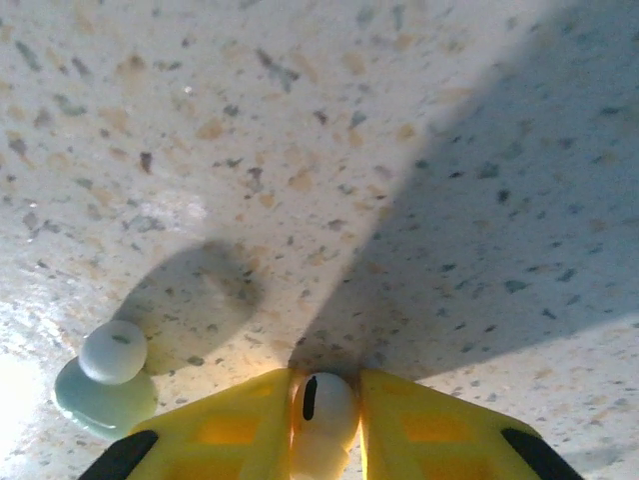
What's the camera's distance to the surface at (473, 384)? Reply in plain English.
I'd estimate 9.3 centimeters.
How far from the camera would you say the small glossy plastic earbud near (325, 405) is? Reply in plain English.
About 8.3 centimeters from the camera.
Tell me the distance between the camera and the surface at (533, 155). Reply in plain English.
The surface at (533, 155) sits about 6.2 centimeters away.
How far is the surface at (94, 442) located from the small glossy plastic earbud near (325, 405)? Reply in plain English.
Estimated: 7.3 centimeters.
